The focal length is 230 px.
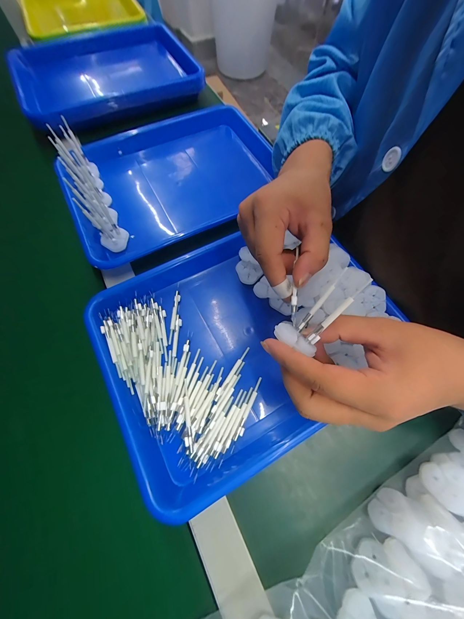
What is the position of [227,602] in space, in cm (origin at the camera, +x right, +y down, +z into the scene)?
(-0.4, 25.2, 19.4)

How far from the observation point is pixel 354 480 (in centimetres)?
23.2

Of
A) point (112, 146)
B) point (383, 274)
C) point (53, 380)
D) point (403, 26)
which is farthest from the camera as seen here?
point (53, 380)

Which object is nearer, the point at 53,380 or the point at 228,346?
the point at 228,346

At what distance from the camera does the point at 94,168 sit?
369 mm

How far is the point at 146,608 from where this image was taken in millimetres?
570

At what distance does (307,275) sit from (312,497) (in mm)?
223

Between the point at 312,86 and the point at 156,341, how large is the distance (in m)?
0.35

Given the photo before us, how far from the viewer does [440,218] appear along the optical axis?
0.22 m

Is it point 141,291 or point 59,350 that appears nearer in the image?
point 141,291

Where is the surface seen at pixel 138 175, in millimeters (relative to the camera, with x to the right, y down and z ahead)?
(-159, -226, 383)

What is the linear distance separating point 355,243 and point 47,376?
2.873 ft

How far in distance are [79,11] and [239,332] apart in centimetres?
121.0

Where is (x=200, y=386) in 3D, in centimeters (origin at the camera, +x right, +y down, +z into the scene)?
(-3.5, 8.6, 25.4)

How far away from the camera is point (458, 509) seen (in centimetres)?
19.5

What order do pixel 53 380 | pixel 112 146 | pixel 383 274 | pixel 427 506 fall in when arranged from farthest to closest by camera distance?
1. pixel 53 380
2. pixel 112 146
3. pixel 383 274
4. pixel 427 506

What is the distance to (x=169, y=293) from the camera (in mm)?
300

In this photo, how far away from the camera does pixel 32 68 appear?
445 millimetres

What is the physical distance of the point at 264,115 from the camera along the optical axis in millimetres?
1909

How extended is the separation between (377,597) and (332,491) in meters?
0.07

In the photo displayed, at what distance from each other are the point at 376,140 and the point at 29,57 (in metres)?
0.67

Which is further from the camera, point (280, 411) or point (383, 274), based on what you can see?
point (383, 274)

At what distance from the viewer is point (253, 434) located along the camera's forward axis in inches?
9.54
